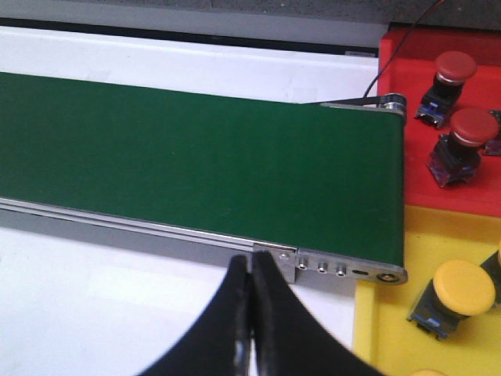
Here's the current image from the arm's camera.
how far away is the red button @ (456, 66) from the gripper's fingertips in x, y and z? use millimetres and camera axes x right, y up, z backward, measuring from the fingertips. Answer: (197, 140, -257)
